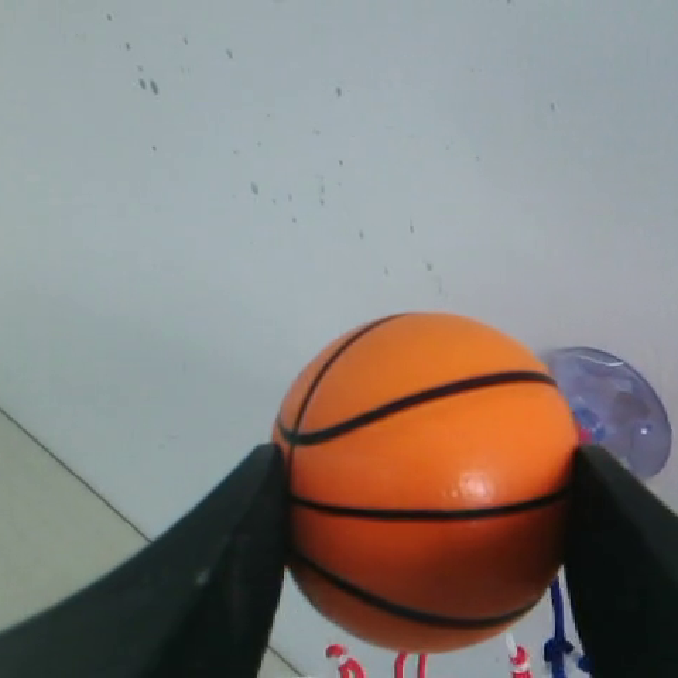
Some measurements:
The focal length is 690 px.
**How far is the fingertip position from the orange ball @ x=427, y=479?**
Approximately 2.2 centimetres

